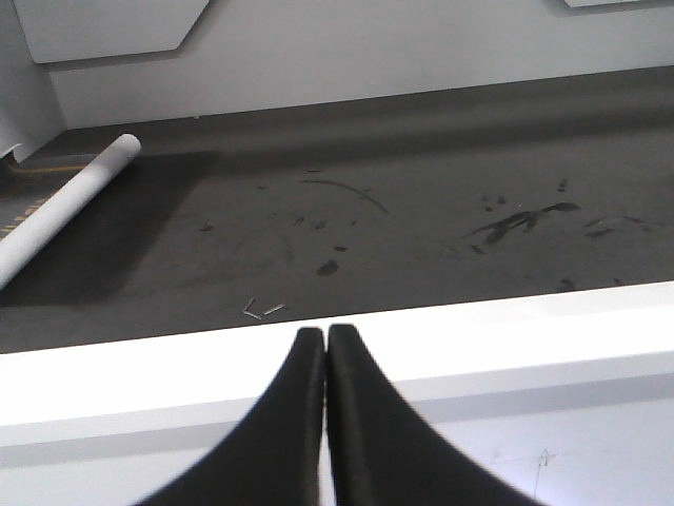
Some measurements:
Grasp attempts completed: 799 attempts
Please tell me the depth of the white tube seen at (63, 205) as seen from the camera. 23.2in
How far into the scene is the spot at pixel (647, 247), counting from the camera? 17.6in
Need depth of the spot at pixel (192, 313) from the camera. 16.7in
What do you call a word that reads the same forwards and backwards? A palindrome
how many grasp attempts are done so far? 799 grasp attempts have been completed.
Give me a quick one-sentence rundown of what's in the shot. A black gripper points toward a white ledge, with a dark, marked surface behind it and a white cylindrical object lying on the left.
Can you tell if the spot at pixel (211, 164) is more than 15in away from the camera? yes
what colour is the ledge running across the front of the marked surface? White
